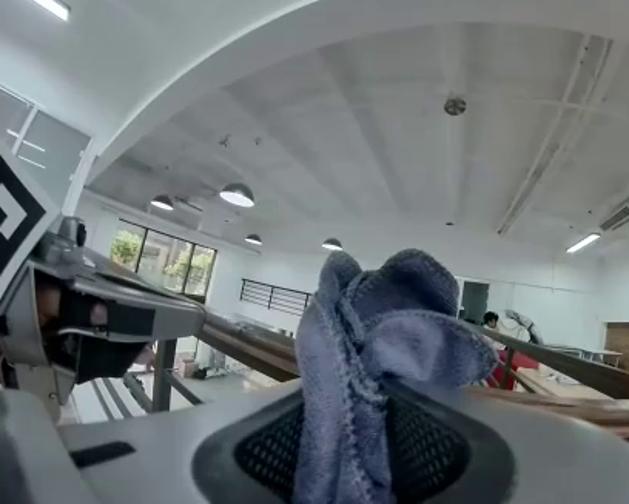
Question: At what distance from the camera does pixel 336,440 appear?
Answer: 11 cm

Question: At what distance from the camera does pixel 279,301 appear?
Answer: 811 cm

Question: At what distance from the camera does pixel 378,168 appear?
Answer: 443 cm

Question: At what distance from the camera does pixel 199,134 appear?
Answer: 433 cm

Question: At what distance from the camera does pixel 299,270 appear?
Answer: 804 cm

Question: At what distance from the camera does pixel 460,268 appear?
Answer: 539 cm

